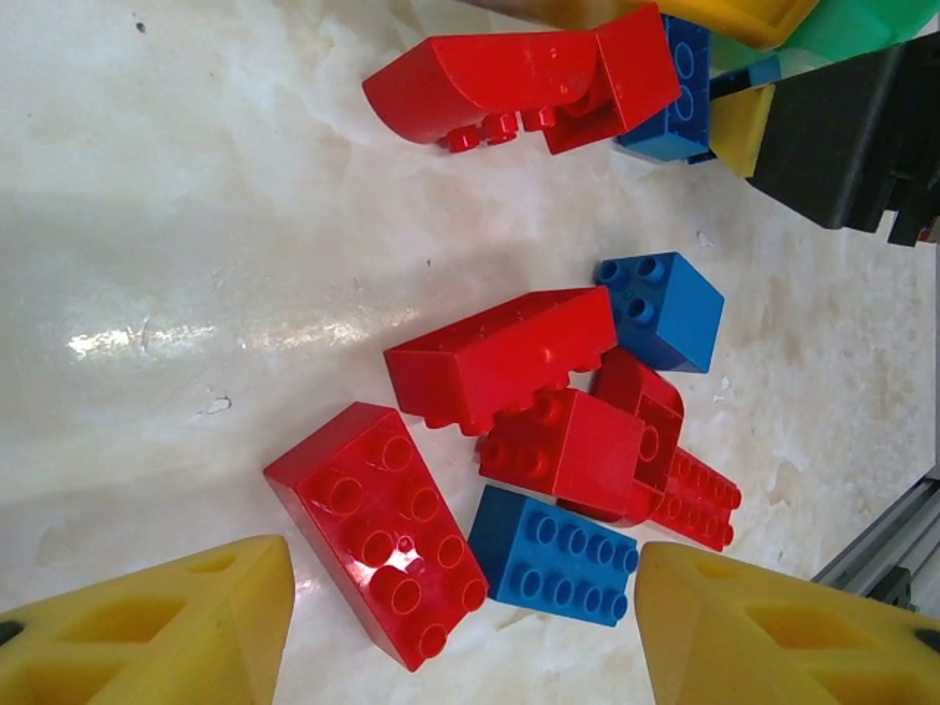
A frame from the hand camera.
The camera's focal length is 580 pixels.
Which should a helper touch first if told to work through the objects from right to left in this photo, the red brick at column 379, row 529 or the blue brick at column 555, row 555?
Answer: the blue brick
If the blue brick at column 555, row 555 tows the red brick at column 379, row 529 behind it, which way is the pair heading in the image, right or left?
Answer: right
